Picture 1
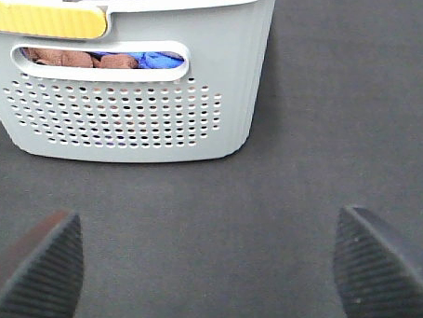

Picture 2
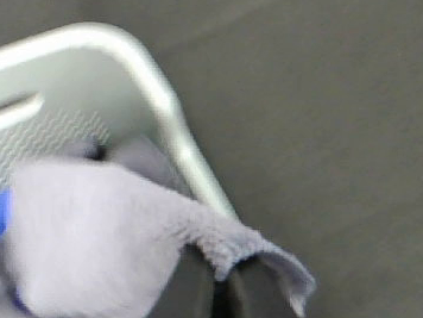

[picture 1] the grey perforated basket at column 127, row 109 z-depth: 355 millimeters
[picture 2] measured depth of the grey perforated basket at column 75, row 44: 370 millimeters
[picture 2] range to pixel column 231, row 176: 527 millimeters
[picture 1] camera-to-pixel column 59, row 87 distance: 335 millimeters
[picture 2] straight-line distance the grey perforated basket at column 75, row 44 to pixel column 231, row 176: 208 millimeters
